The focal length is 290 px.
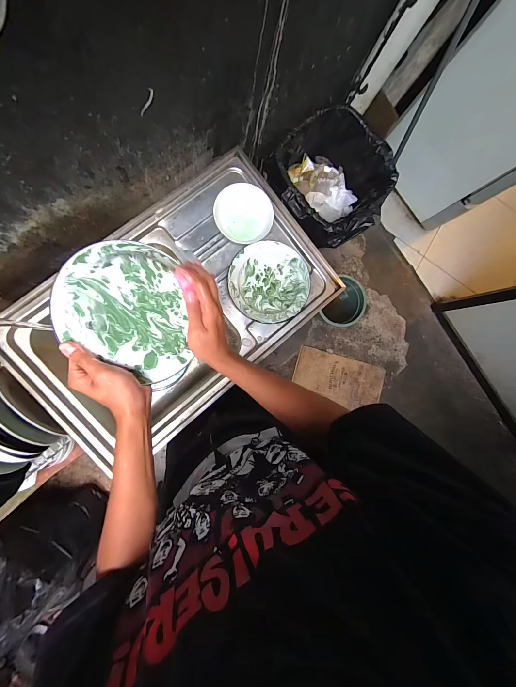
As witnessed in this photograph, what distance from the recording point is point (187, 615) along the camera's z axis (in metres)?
0.223

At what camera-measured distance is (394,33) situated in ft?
2.502

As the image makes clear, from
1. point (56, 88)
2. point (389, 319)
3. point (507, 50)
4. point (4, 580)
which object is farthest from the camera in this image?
point (389, 319)

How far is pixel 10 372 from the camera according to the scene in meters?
0.655

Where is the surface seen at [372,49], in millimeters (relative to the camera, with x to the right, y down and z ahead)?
(330, -849, 825)

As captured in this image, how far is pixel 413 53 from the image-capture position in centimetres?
95.7

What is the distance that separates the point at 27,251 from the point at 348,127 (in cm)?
109.1

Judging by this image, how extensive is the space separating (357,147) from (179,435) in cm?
117.1

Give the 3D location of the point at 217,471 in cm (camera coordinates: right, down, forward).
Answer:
(-6.1, 19.1, 42.7)

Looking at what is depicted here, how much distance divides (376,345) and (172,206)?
1.311m

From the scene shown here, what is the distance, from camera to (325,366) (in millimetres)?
1573

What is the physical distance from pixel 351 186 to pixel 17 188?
1.122m

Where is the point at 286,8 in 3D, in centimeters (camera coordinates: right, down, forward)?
(5.3, -62.9, 53.7)

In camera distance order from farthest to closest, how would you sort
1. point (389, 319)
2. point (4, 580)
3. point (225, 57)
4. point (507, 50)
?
1. point (389, 319)
2. point (507, 50)
3. point (4, 580)
4. point (225, 57)

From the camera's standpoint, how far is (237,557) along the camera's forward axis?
9.91 inches

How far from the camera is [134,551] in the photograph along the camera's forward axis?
1.172ft

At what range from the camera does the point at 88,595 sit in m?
0.336

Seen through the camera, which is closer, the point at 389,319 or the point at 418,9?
the point at 418,9

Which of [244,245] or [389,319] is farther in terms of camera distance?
[389,319]

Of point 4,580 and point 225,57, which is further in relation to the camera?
point 4,580

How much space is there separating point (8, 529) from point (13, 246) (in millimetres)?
929

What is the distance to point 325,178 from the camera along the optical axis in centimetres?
121.3

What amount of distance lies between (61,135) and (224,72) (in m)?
0.348
